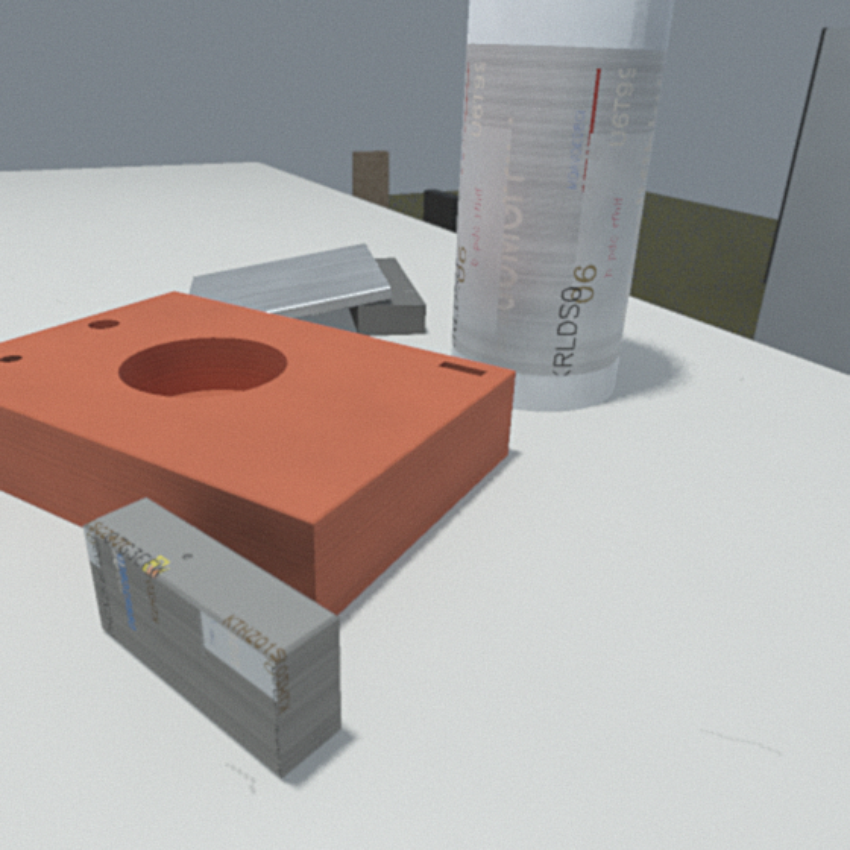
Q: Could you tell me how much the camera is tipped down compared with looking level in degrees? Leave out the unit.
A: 26
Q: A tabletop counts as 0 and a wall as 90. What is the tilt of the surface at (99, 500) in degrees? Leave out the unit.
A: 90
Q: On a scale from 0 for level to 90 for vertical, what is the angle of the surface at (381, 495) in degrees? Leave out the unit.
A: 90
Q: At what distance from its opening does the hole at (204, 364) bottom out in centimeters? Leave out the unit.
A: 2
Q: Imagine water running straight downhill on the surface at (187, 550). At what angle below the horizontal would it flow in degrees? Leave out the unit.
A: 0
